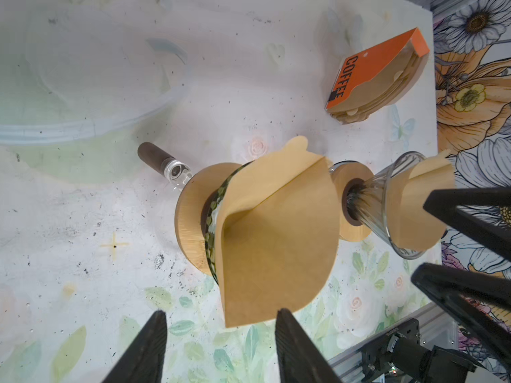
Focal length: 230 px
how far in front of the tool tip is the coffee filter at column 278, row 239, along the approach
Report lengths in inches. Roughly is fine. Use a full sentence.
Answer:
The approach-axis offset between the TCP and the coffee filter at column 278, row 239 is 3 in.
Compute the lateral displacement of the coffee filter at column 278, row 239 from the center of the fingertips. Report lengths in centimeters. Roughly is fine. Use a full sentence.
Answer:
With respect to the gripper tips, the lateral displacement of the coffee filter at column 278, row 239 is 4 cm to the right.
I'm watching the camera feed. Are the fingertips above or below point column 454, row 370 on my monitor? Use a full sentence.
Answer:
The fingertips appear above point column 454, row 370 in the image.
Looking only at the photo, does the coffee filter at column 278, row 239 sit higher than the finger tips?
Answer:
Yes.
